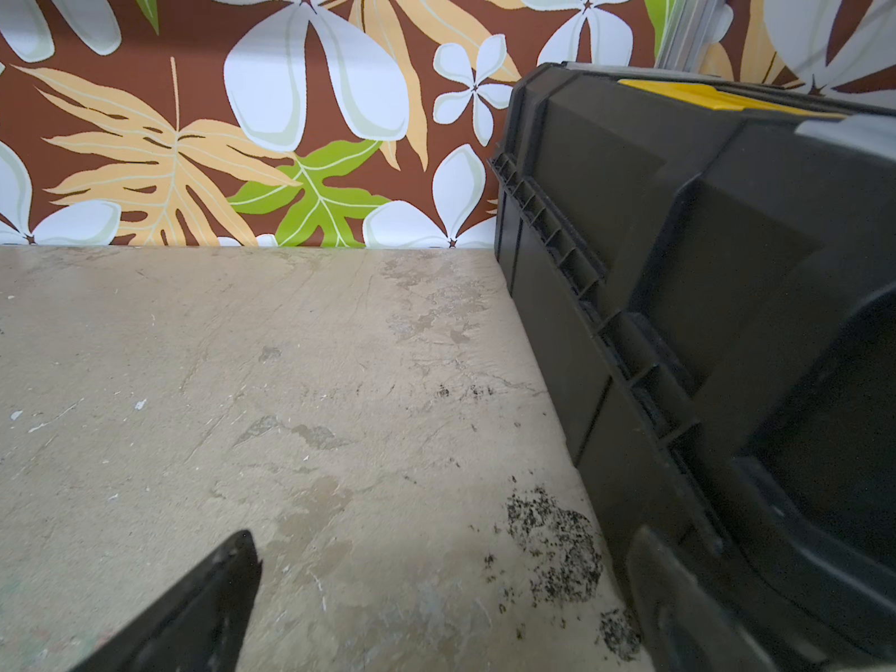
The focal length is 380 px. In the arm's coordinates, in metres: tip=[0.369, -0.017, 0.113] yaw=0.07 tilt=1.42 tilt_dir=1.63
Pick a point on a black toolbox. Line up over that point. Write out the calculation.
Black toolbox: at (722, 244)
Spot straight below the gripper: below the image
Error right in the image ≈ 0.090 m
Error up in the image ≈ 0.070 m
Image right, in the arm's axes = (cos(yaw), sin(yaw)) = (cos(0.07), sin(0.07)) = (0.998, 0.070)
Image up, in the arm's axes = (-sin(yaw), cos(yaw)) = (-0.070, 0.998)
Move = error right × image right + error up × image up = 0.090 × (0.998, 0.070) + 0.070 × (-0.070, 0.998) = (0.085, 0.076) m
New position = tip + move = (0.369, -0.017) + (0.085, 0.076) = (0.454, 0.059) m
Distance to move = √(0.085² + 0.076²) = 0.114 m
Lined up already (within 0.02 m)? 0.114 ≥ 0.02, so no
